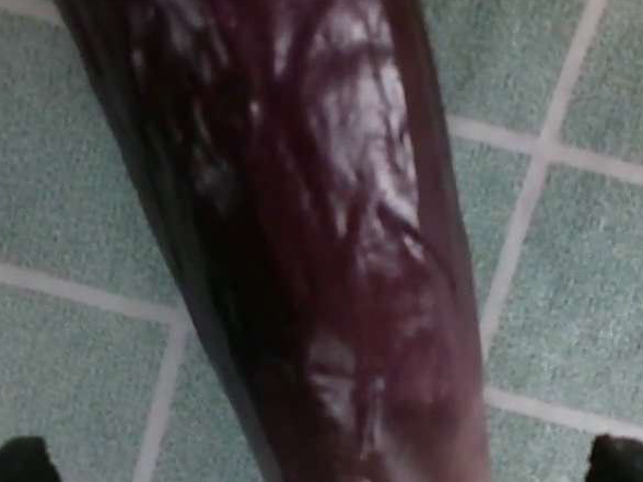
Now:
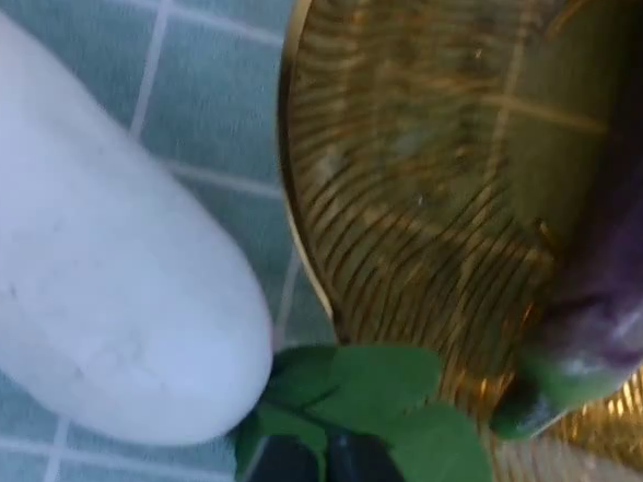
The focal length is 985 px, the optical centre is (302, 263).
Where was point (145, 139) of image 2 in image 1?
out of view
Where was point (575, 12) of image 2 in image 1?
out of view
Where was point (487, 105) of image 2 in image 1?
out of view
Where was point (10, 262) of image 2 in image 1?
out of view
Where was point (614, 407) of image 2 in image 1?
out of view
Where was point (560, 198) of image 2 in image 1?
out of view
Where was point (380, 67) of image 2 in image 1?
out of view
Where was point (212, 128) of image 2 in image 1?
out of view
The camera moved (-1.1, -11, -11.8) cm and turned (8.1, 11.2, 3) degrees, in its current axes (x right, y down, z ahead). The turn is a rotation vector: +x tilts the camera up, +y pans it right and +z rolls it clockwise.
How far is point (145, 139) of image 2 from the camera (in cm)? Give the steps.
In image 1: out of view, so can't triangulate
Depth ≈ 25.3 cm
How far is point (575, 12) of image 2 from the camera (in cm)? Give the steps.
In image 1: out of view, so can't triangulate
Depth ≈ 27.5 cm
